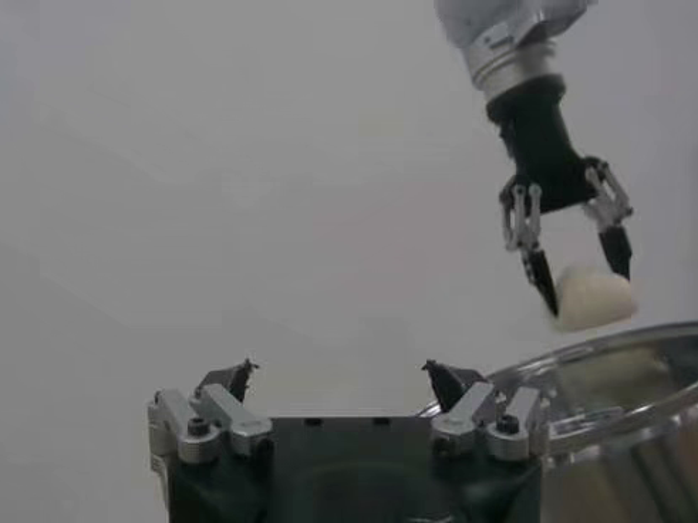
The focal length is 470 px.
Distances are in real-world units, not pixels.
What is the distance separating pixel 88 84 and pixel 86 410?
1.583ft

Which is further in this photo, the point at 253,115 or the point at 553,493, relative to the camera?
the point at 253,115

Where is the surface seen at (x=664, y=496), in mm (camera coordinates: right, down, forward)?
(179, 134, 276)

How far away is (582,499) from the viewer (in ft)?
0.921

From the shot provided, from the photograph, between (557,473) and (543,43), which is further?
(543,43)

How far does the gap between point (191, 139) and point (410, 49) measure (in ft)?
1.307

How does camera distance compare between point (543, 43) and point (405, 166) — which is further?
point (405, 166)

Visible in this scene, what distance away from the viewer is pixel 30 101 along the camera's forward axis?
65.9cm

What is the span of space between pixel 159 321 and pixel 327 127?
400 millimetres

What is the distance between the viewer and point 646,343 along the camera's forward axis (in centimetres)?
46.6

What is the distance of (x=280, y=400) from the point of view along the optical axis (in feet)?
2.268

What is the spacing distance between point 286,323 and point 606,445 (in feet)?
1.600

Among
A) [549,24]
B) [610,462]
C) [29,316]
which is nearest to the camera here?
[610,462]

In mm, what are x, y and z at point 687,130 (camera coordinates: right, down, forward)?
(606, -236, 880)

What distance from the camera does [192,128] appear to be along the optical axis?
710mm

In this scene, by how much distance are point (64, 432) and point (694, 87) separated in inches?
47.62

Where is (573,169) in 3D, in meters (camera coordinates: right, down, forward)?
(0.181, -0.074, 0.391)

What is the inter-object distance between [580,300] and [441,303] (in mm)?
379

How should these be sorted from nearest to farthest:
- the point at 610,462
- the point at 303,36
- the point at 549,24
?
the point at 610,462
the point at 549,24
the point at 303,36

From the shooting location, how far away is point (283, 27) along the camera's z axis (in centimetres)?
75.7

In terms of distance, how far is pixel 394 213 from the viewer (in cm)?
75.9

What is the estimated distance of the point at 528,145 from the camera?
15.46 inches

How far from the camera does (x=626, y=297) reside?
0.375 meters
